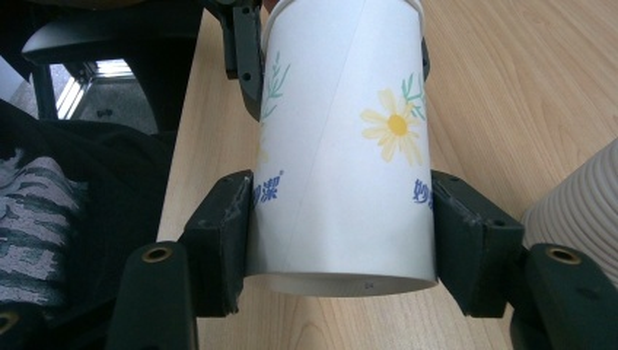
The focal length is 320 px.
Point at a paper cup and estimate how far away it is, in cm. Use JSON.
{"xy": [341, 229], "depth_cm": 7.1}
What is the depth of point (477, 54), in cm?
33.4
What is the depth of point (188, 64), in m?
0.427
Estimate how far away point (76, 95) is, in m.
1.224
